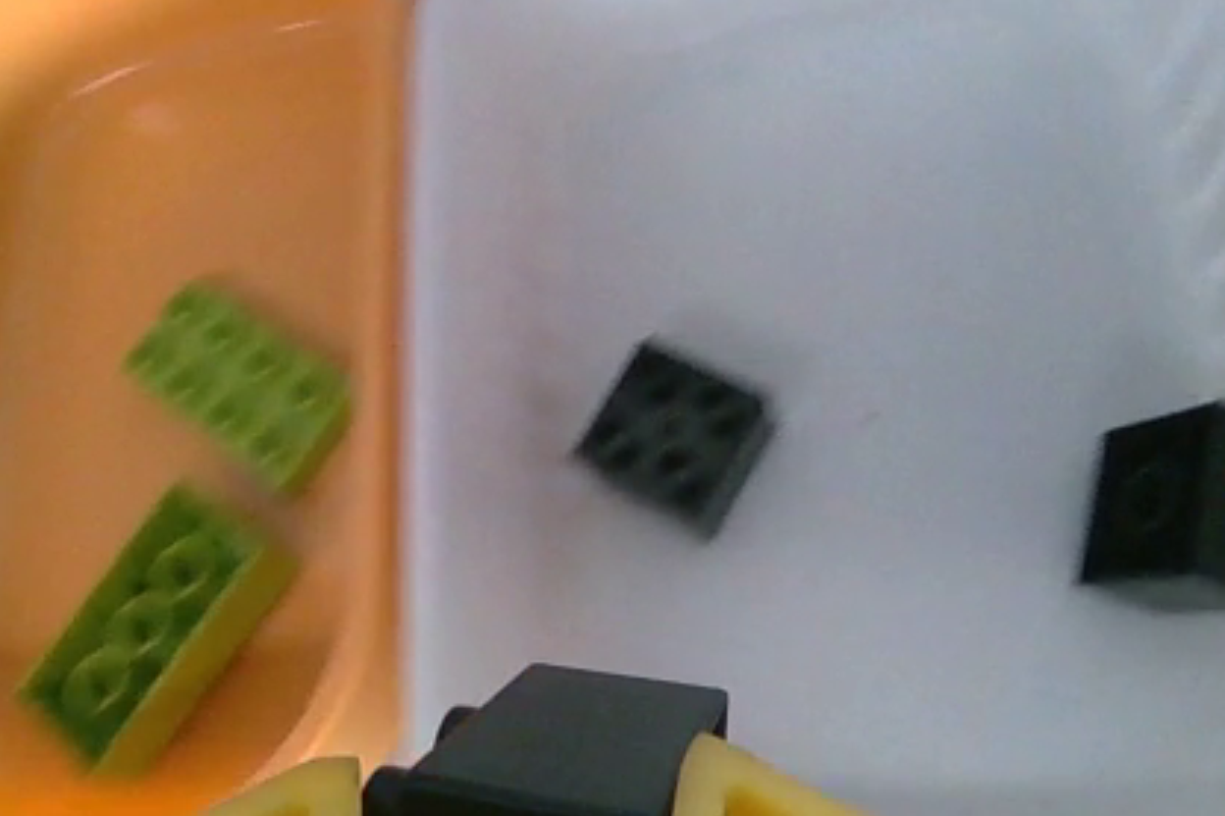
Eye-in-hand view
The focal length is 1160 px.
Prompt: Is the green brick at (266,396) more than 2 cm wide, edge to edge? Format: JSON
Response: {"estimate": true}

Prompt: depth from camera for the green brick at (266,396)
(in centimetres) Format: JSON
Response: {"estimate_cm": 29.1}

